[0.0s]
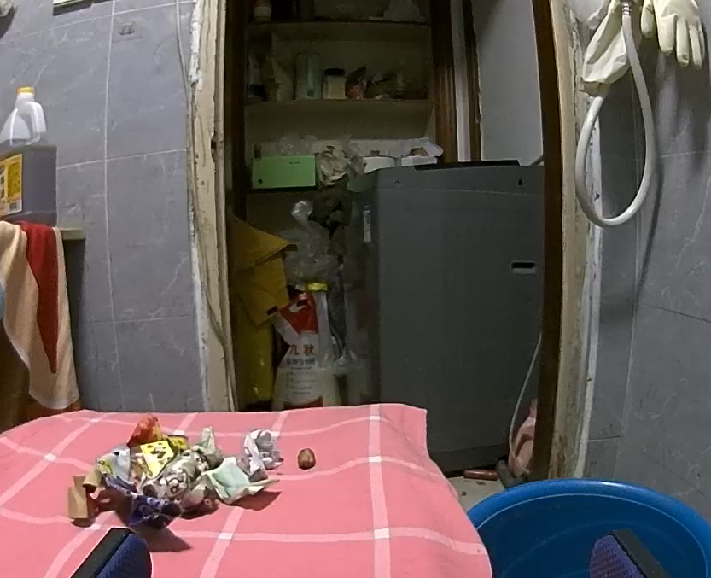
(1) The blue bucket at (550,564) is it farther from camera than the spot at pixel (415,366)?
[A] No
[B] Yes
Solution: A
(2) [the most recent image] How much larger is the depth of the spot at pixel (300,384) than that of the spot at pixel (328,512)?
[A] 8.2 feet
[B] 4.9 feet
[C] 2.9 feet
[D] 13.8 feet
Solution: B
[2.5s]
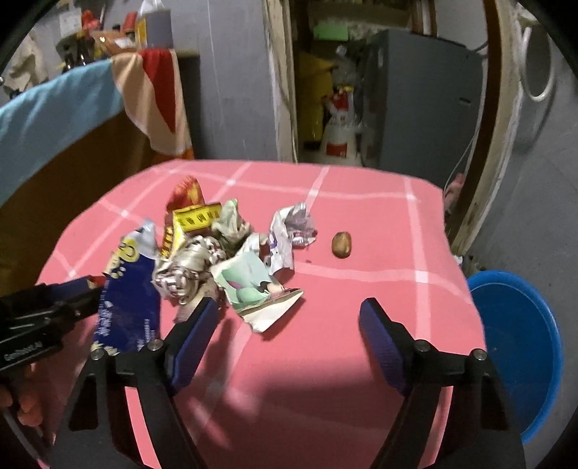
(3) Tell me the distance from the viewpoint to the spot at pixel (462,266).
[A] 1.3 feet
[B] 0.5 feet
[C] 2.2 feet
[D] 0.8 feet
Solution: C
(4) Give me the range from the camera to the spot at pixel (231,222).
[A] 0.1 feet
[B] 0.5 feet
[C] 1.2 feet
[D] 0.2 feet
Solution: B
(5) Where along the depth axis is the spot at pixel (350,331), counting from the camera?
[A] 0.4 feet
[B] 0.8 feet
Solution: A
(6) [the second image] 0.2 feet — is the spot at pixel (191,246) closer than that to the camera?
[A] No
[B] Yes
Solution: A
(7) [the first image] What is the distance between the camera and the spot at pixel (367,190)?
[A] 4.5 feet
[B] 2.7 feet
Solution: A
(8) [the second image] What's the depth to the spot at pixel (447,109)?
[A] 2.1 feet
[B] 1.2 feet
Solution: A
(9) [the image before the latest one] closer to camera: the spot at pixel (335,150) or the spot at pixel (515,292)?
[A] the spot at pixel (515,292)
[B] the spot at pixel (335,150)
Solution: A
